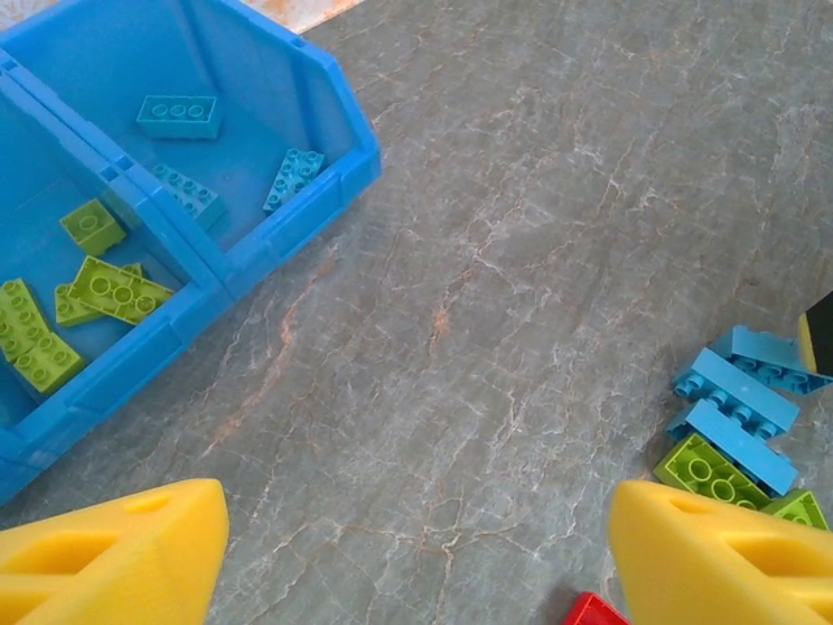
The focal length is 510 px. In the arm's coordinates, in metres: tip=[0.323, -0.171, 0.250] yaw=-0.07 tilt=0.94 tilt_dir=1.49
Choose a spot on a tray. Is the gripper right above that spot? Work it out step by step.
Tray: pixel (306, 195)
Spot straight below the gripper: (414, 561)
Offset right in the image ≈ -0.074 m
Offset up in the image ≈ 0.227 m
Image right, in the arm's axes = (cos(yaw), sin(yaw)) = (cos(-0.07), sin(-0.07)) = (0.998, -0.070)
Image up, in the arm's axes = (-sin(yaw), cos(yaw)) = (0.070, 0.998)
Move = offset right × image right + offset up × image up = -0.074 × (0.998, -0.070) + 0.227 × (0.070, 0.998) = (-0.058, 0.232) m
New position = tip + move = (0.323, -0.171) + (-0.058, 0.232) = (0.265, 0.061) m
Distance to move = √((-0.058)² + 0.232²) = 0.239 m
Lined up (within 0.02 m)? 0.239 ≥ 0.02, so no
